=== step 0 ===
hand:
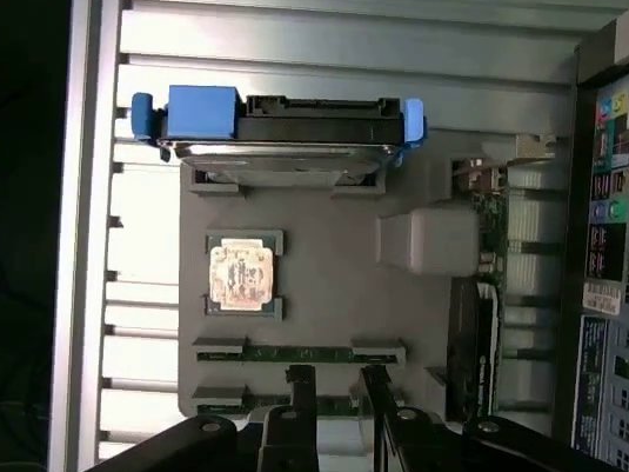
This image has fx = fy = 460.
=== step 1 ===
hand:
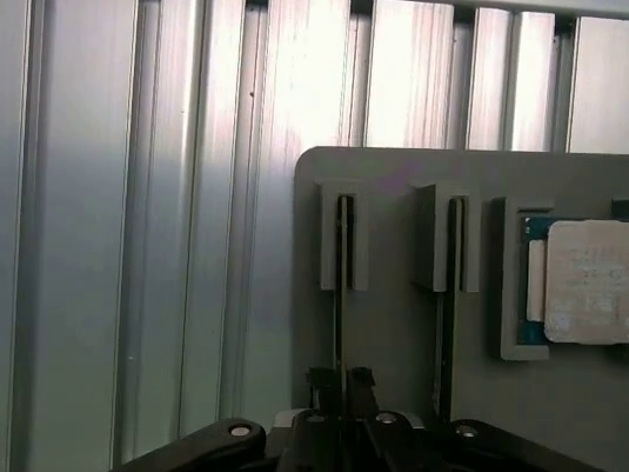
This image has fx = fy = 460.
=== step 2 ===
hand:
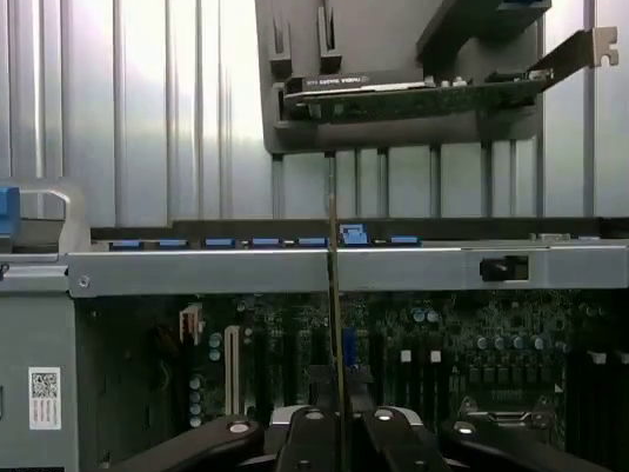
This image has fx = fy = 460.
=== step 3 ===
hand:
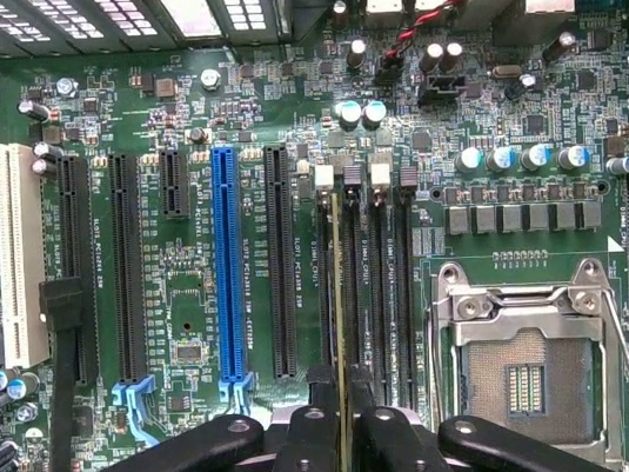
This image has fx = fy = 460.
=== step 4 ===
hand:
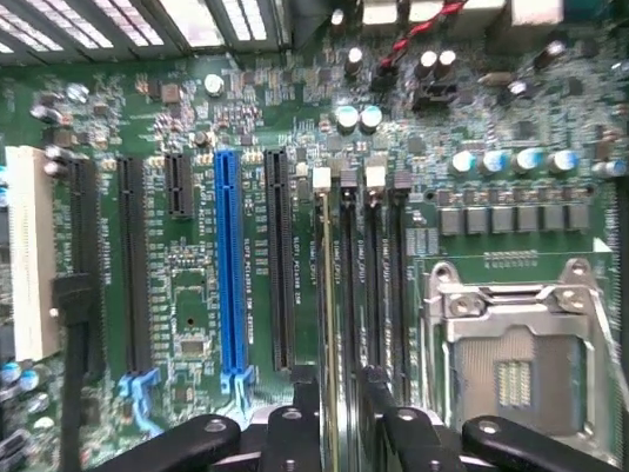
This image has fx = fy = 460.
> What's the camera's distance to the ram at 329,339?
About 19.4 cm.
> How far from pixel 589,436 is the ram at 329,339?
About 11.6 cm.
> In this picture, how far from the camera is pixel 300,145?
About 19.5 cm.
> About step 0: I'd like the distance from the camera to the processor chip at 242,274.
About 31.9 cm.
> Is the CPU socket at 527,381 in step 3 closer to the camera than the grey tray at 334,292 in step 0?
Yes.
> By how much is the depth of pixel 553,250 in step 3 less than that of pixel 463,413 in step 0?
9.2 cm.
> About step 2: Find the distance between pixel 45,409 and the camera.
About 18.4 cm.
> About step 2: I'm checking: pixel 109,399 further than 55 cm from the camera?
No.
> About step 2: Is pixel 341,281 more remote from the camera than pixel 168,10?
No.
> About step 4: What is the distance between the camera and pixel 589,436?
About 19.2 cm.
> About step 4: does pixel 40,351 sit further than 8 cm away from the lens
Yes.
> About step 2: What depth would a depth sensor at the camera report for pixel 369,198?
About 35.2 cm.
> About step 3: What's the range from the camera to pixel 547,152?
About 17.9 cm.
